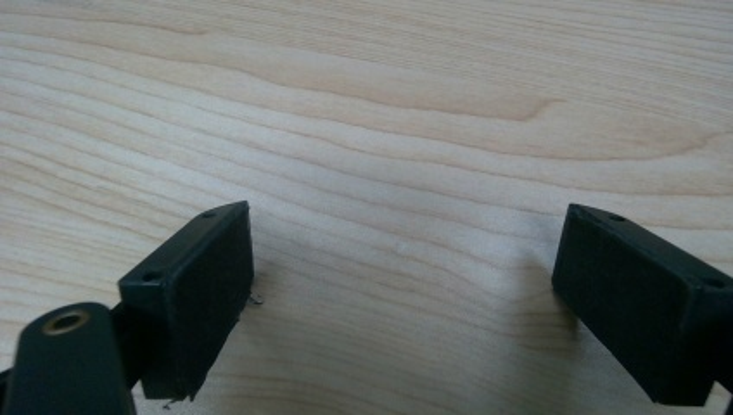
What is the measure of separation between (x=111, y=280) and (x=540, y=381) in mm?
114

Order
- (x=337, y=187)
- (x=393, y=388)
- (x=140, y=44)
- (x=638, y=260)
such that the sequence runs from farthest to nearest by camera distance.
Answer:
(x=140, y=44) > (x=337, y=187) > (x=393, y=388) > (x=638, y=260)

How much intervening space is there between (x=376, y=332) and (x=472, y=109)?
0.264ft

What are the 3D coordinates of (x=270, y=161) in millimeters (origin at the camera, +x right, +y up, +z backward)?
(-30, 14, -119)

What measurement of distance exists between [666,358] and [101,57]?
0.19 meters

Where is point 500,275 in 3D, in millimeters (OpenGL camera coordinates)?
(36, -19, -101)

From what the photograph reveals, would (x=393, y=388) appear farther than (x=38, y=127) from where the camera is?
No

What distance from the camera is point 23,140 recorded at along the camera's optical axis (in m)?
0.12

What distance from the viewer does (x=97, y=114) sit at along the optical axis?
130 millimetres

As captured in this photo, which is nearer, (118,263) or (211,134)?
(118,263)

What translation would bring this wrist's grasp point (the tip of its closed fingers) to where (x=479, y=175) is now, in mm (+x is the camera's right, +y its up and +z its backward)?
(26, 16, -4)

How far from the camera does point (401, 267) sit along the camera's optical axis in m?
0.10

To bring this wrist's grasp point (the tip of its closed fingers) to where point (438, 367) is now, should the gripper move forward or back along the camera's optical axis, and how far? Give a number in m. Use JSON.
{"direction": "back", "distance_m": 0.022}

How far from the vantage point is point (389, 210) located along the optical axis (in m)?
0.11

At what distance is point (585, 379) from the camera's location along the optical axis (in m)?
0.09

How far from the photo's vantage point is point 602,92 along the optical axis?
13.1 cm

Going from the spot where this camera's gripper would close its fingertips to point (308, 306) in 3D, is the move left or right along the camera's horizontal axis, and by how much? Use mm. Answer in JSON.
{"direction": "left", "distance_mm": 24}

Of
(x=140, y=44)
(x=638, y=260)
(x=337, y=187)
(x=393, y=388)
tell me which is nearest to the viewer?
(x=638, y=260)

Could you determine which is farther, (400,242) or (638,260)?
(400,242)

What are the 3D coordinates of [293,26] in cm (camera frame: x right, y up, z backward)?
(-2.9, 7.2, -15.0)

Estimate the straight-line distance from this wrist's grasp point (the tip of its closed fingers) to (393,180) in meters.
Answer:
0.01

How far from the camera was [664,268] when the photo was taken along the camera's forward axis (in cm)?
6.1

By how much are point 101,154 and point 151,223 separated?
0.03 m

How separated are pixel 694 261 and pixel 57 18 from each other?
222 millimetres

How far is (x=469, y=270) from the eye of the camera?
0.10 meters

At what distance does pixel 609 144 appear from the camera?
12.1cm

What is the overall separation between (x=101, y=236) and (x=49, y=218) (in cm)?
1.9
